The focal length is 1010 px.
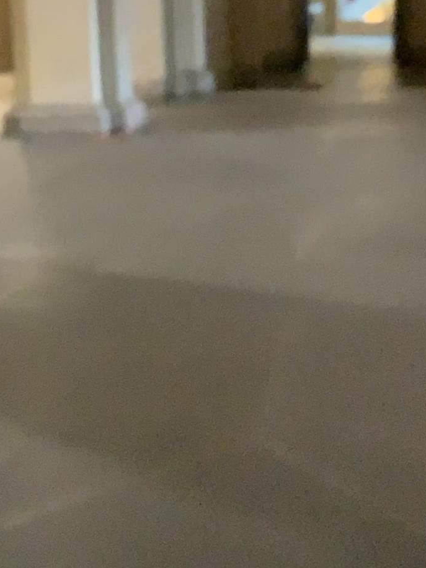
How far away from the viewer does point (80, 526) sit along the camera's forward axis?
2.26 m

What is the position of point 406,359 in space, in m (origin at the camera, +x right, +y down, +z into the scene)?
(0.59, 0.22, 3.19)

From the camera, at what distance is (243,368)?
313 cm

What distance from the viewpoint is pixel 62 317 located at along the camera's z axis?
3.61m

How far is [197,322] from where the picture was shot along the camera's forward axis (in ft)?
11.6

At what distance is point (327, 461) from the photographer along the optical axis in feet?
8.35

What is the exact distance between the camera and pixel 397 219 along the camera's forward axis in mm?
4836

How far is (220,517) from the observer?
7.53 ft

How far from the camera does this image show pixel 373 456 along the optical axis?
2568mm

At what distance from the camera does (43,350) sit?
331 centimetres
